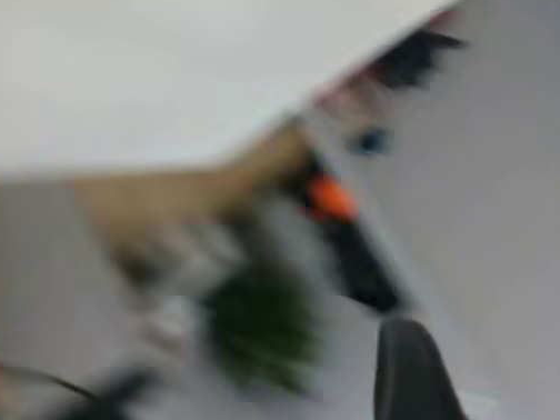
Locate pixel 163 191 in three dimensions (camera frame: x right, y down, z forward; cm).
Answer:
(-58.6, -9.3, 341.5)

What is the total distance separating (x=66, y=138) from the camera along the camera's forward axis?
0.492 m

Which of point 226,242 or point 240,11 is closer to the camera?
point 240,11

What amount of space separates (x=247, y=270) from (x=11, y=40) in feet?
15.152

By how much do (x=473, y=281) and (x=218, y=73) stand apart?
1255 mm

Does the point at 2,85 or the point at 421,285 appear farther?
the point at 421,285

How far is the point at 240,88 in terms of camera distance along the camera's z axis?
0.585 m

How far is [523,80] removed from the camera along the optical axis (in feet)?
4.886

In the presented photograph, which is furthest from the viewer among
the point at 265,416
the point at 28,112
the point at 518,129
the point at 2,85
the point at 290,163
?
the point at 265,416

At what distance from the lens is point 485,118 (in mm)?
1540

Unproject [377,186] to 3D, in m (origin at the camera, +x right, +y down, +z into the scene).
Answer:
(0.239, -0.059, 1.680)

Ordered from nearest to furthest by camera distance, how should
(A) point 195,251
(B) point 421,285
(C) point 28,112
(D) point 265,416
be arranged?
(C) point 28,112, (B) point 421,285, (A) point 195,251, (D) point 265,416

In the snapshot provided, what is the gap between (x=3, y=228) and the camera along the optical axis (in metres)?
2.764

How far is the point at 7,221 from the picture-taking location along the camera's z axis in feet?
9.142

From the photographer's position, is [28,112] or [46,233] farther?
[46,233]

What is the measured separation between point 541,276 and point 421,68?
55.0 cm

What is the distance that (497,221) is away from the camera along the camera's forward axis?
5.203 feet

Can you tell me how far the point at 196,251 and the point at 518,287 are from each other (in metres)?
3.146

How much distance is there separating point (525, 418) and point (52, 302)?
1.982m

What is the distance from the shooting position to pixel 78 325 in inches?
117.13

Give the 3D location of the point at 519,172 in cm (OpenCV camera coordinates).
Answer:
(53.1, -8.3, 154.1)

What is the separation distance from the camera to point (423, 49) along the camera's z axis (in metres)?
1.436

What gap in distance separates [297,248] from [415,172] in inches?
122.15
